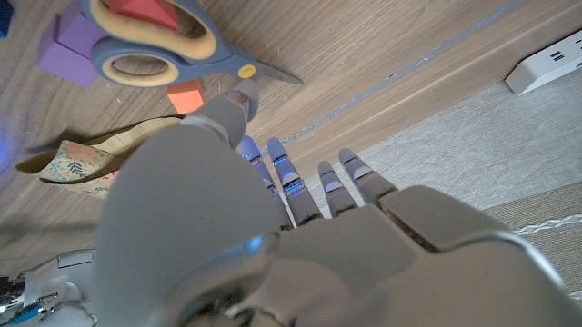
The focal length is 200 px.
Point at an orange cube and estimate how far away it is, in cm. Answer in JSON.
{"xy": [185, 95], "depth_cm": 19.4}
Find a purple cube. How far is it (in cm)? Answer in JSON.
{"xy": [68, 59], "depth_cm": 13.6}
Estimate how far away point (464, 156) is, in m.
0.466
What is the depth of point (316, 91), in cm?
28.9
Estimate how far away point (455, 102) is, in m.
0.488
